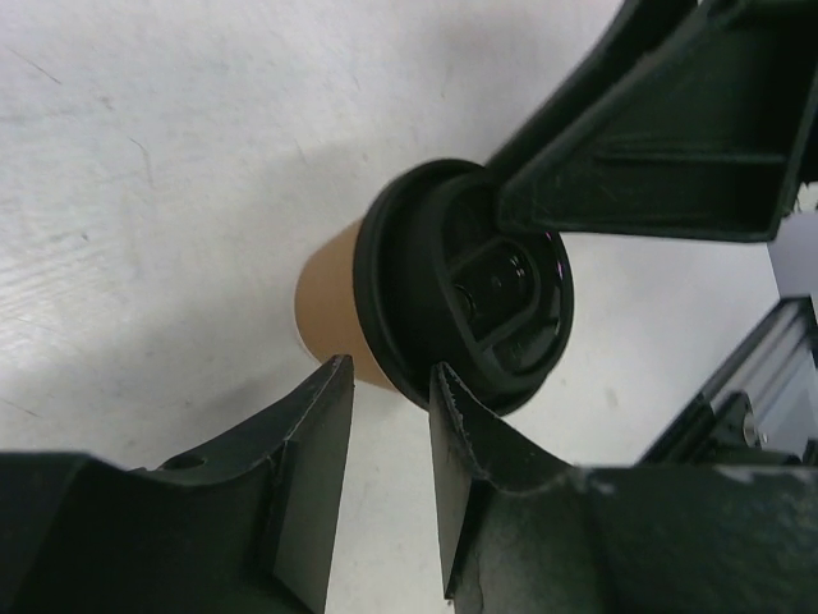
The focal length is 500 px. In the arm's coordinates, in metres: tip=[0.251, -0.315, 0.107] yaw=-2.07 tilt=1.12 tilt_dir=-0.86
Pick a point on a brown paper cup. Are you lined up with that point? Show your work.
Brown paper cup: pixel (330, 331)
Going straight down, the gripper lands at: (389, 370)
Error right in the image ≈ 0.002 m
Error up in the image ≈ 0.015 m
Image right, in the arm's axes = (cos(yaw), sin(yaw)) = (cos(-2.07), sin(-2.07)) = (-0.479, -0.878)
Image up, in the arm's axes = (-sin(yaw), cos(yaw)) = (0.878, -0.479)
Move = error right × image right + error up × image up = 0.002 × (-0.479, -0.878) + 0.015 × (0.878, -0.479) = (0.012, -0.009) m
New position = tip + move = (0.251, -0.315) + (0.012, -0.009) = (0.263, -0.324) m
Distance to move = √(0.012² + (-0.009)²) = 0.015 m
Lined up (within 0.02 m)? 0.015 < 0.02, so yes
